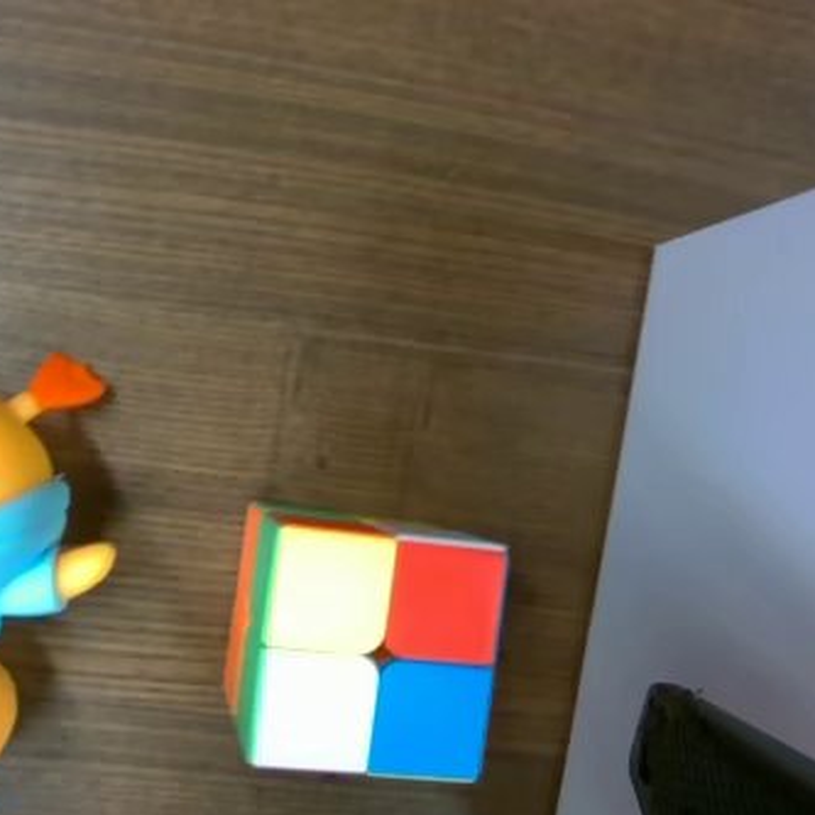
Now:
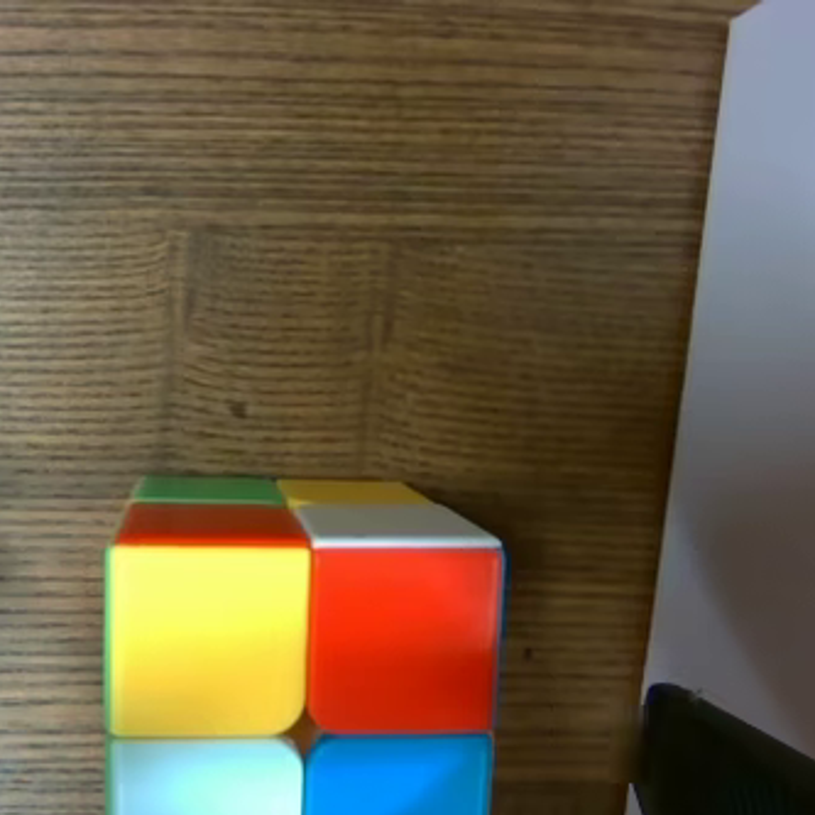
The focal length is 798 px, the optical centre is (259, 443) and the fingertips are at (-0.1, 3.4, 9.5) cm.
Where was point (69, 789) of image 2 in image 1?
[172, 725]
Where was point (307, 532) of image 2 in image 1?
[390, 531]
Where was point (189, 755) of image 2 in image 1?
[311, 661]
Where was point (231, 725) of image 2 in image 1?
[338, 645]
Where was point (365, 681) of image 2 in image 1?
[422, 626]
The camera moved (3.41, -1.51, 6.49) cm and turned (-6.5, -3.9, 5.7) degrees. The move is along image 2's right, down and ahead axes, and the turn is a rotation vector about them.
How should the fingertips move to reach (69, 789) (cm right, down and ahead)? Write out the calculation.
In image 1: (172, 725)
Lens distortion: small
Without the rotation = (172, 725) rotated by (6.5, 3.9, -5.7) degrees = (252, 630)
Disparity in x = 252 - 69 = 183 px
Pixels from centre = 252 - 259 = -7 px
Depth = (focal length * move right - pixels from centre * move ahead) / disparity = (798 * 3.41 - (-7) * 6.49) / 183 = (2721.18 - (-45.43)) / 183 = 2766.61 / 183 = 15.1 cm
Right of the camera = (x - centre x) * depth / focal length = (69 - 259) * 15.1 / 798 = -3.6 cm
Down from the camera = (y - centre y) * depth / focal length = (789 - 443) * 15.1 / 798 = 6.5 cm
Offset = (right, down, depth) - fingertips = (-3.6, 6.5, 15.1) - (-0.1, 3.4, 9.5) = (-3.5, 3.1, 5.6) cm
Is that point where the fingertips would close? no
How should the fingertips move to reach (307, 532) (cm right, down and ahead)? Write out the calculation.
In image 1: (390, 531)
Lens distortion: small
Without the rotation = (390, 531) rotated by (6.5, 3.9, -5.7) degrees = (449, 425)
Disparity in x = 449 - 307 = 142 px
Pixels from centre = 449 - 259 = 190 px
Depth = (focal length * move right - pixels from centre * move ahead) / disparity = (798 * 3.41 - 190 * 6.49) / 142 = (2721.18 - 1233.1) / 142 = 1488.08 / 142 = 10.5 cm
Right of the camera = (x - centre x) * depth / focal length = (307 - 259) * 10.5 / 798 = 0.6 cm
Down from the camera = (y - centre y) * depth / focal length = (532 - 443) * 10.5 / 798 = 1.2 cm
Offset = (right, down, depth) - fingertips = (0.6, 1.2, 10.5) - (-0.1, 3.4, 9.5) = (0.7, -2.2, 1.0) cm
Is that point where the fingertips would close? no
